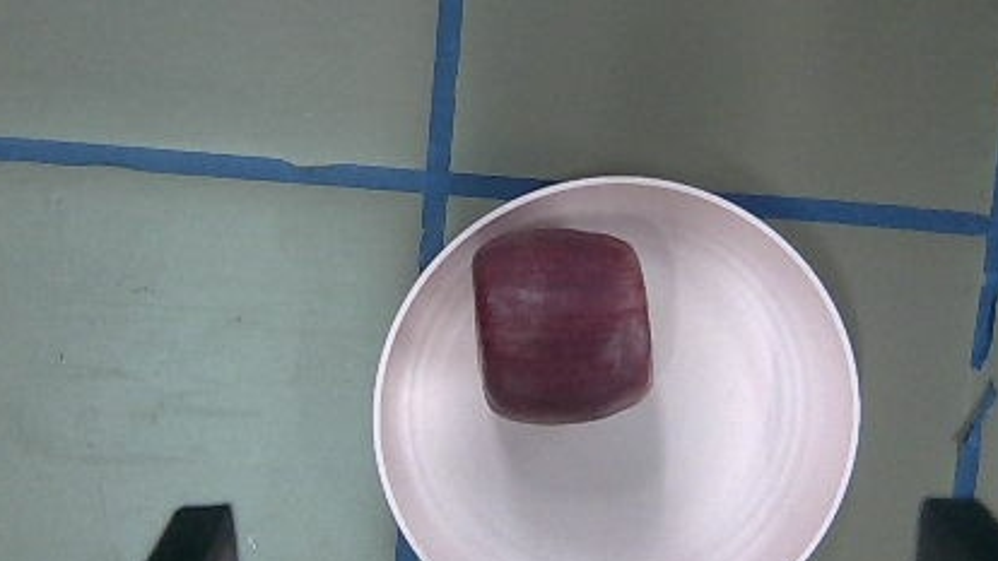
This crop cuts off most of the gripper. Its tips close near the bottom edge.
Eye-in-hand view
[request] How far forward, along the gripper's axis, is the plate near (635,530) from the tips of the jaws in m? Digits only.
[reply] 0.30
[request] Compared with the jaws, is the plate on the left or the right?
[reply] right
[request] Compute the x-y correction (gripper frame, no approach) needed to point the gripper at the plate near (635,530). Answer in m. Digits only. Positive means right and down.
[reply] 0.04, 0.14
